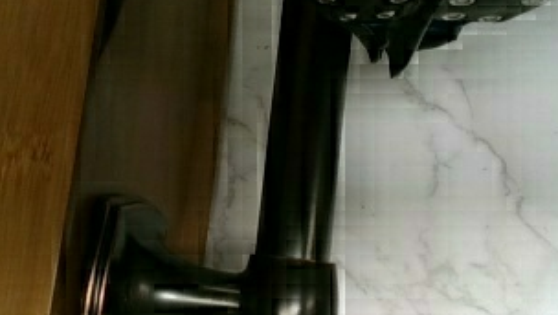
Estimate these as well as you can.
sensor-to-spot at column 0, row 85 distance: 10 centimeters.
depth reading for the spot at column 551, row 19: 24 centimeters.
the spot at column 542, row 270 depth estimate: 23 centimeters.
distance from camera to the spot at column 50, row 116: 10 centimeters.
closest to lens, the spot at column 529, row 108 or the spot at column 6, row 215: The spot at column 6, row 215.
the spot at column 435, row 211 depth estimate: 23 centimeters.
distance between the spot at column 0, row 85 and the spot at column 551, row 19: 22 centimeters.
